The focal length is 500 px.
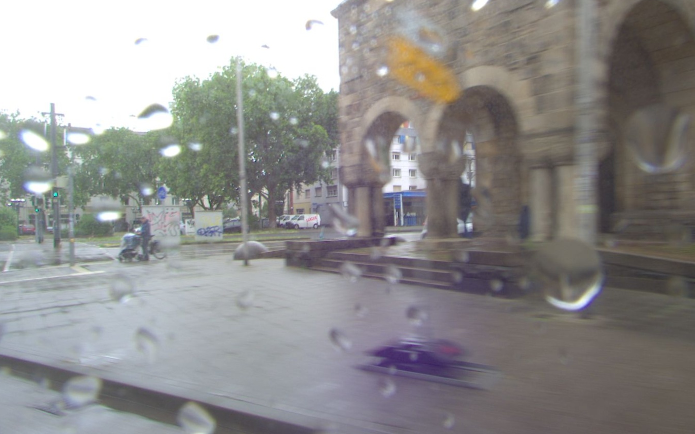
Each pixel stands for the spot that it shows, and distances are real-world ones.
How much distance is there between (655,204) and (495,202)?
487cm

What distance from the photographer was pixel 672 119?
11.9 metres

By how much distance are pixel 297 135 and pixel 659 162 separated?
48.1 m

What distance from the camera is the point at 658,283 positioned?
717cm

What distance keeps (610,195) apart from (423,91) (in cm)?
1187

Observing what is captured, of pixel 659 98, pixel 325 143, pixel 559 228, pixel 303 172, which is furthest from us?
pixel 303 172

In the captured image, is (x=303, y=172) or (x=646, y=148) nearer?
(x=646, y=148)

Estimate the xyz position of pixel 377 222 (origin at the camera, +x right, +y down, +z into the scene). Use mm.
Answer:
(821, 151, 13608)

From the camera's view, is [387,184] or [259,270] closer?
[259,270]

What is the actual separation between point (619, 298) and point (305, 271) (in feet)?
22.3

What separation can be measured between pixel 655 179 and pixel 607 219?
2.16 metres

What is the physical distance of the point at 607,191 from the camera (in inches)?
559

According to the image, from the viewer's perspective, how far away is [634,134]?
41.8 ft

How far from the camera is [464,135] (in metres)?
11.3

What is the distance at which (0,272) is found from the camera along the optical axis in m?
16.6

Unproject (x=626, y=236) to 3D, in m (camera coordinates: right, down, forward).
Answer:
(7.07, 0.48, 12.76)

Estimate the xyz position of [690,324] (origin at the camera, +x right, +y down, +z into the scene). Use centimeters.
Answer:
(382, 115, 561)

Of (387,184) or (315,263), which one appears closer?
(315,263)

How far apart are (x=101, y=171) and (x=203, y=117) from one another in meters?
29.8

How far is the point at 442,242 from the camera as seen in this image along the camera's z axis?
36.3 feet

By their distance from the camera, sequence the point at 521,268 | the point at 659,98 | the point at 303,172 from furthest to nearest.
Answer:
the point at 303,172 → the point at 659,98 → the point at 521,268

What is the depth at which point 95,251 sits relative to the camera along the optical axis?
2474 cm

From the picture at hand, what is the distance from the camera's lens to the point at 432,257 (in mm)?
10426
